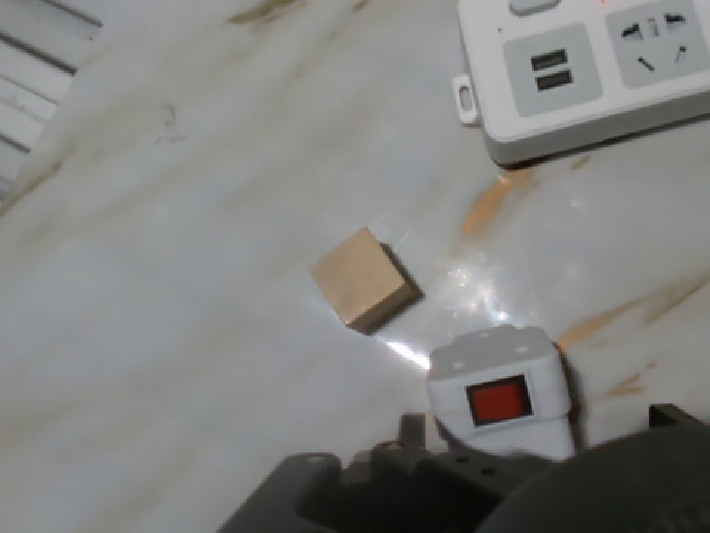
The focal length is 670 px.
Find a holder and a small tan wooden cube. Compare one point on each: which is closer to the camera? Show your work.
Holder: pixel (499, 393), depth ≈ 20.7 cm
Small tan wooden cube: pixel (364, 277), depth ≈ 26.7 cm
Comparison: 20.7 < 26.7
Closer: holder
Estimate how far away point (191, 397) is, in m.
0.301
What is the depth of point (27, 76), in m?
0.343
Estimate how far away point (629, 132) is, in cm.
28.1
